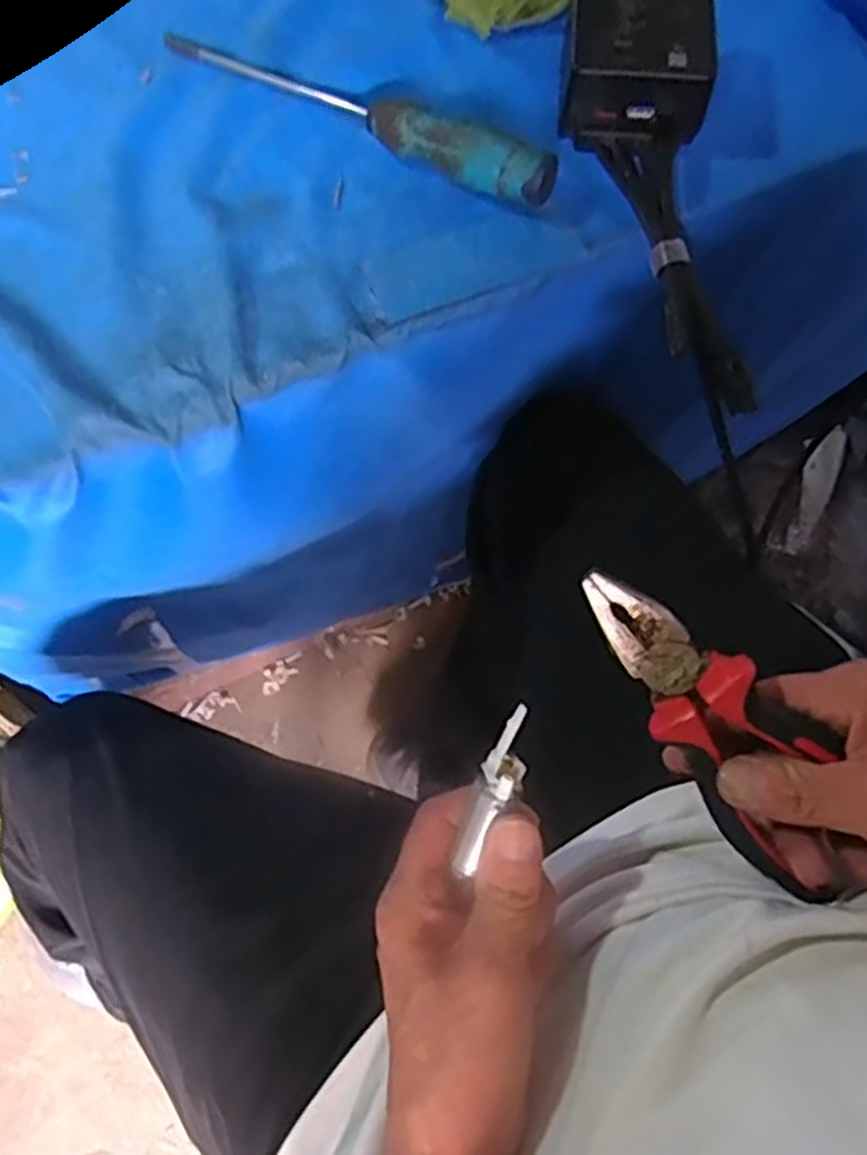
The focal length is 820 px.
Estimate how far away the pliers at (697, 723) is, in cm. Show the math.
Opposite edges: (589, 573), (797, 885)
Physical span parallel to the image plane ≈ 14.0 cm
Span in the image = √((797 − 589)² + (885 − 573)²) = 375 px
Depth = focal length × physical span ÷ span in the image = 820 × 14.0 ÷ 375 = 30.6 cm
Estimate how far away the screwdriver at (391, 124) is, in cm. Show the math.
Opposite edges: (168, 32), (550, 196)
Physical span parallel to the image plane ≈ 22.6 cm
Span in the image = √((550 − 168)² + (196 − 32)²) = 416 px
Depth = focal length × physical span ÷ span in the image = 820 × 22.6 ÷ 416 = 44.5 cm
